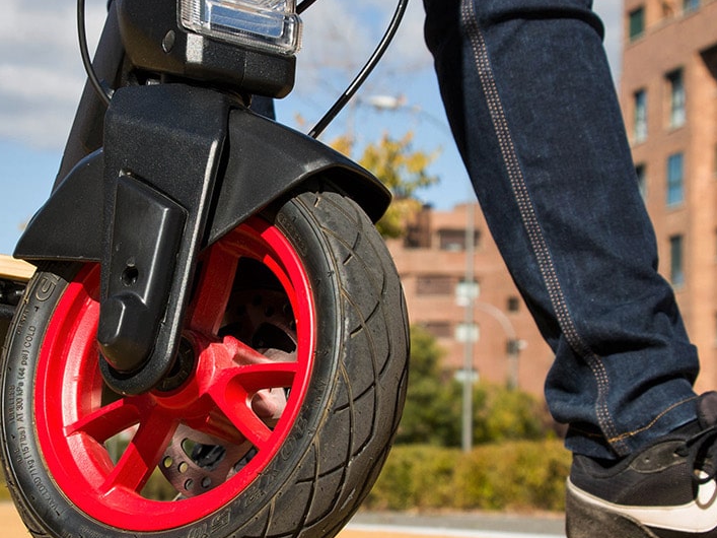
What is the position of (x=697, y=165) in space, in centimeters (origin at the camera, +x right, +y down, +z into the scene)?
(1116, -342, 5333)

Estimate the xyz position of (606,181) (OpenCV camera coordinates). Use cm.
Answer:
(49, -17, 316)

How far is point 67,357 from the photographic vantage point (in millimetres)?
2321

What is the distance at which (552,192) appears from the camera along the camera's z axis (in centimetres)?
315

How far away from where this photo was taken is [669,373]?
3.09 m

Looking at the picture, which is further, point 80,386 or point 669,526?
point 669,526

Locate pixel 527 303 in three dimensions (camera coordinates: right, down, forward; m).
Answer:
(0.34, 0.07, 3.24)

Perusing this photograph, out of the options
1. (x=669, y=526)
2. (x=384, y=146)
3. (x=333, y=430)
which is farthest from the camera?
(x=384, y=146)

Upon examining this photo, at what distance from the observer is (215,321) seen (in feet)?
7.43

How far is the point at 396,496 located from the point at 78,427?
16.0 meters

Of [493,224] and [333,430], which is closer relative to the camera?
[333,430]

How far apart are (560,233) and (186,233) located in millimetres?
1157

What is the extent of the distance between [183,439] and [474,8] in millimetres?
1173

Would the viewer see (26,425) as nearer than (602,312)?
Yes

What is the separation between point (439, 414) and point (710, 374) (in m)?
10.6

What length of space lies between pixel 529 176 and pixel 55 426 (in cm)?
124

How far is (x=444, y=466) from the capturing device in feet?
58.8

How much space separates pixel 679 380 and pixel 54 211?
136 centimetres

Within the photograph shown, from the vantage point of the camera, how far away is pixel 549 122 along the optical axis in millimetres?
3149

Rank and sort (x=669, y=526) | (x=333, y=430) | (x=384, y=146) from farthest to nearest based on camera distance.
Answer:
(x=384, y=146) → (x=669, y=526) → (x=333, y=430)

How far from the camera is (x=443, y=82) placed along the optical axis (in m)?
3.29

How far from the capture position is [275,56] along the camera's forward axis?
226 centimetres

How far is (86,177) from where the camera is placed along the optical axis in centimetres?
232
